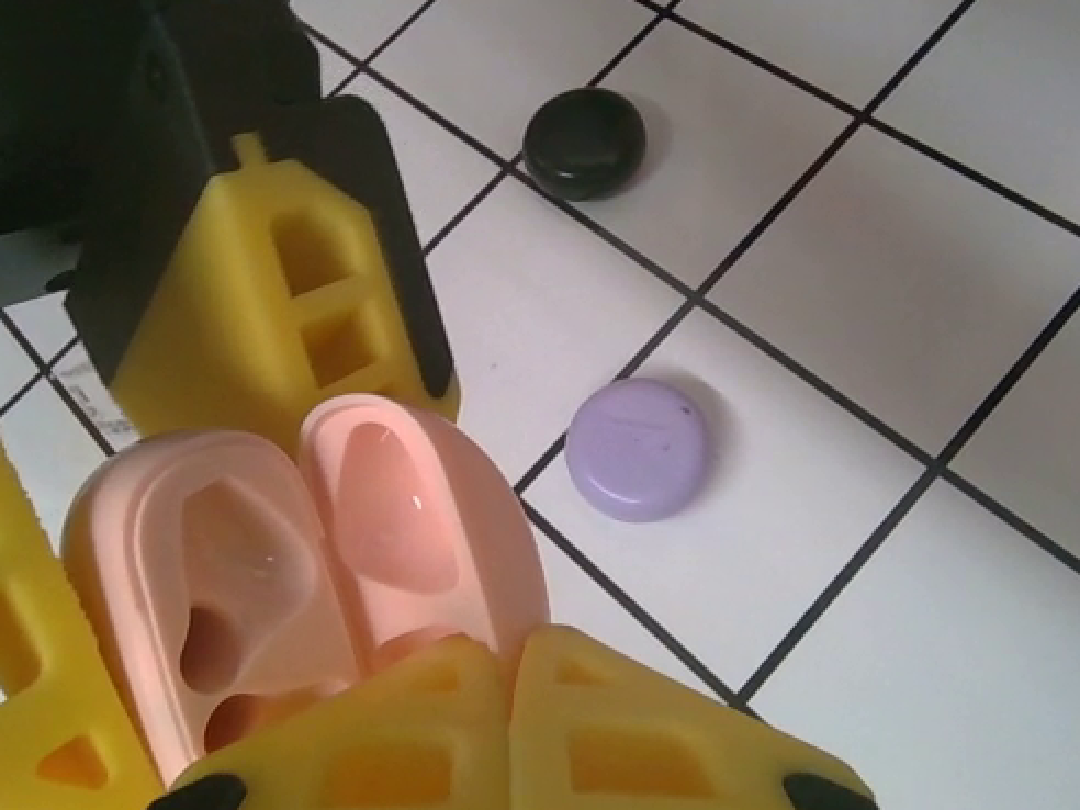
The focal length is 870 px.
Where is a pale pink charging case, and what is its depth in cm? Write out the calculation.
Position in the image: (244, 585)
Edge pixels: (97, 632), (510, 490)
Size in pixels = √((510 − 97)² + (632 − 490)²) = 437 px
Physical size ≈ 4.2 cm
Distance from the camera = focal length × physical size ÷ size in pixels = 870 × 4.2 ÷ 437 = 8.4 cm
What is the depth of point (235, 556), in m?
0.089
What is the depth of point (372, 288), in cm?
10.5
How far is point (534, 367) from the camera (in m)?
0.327
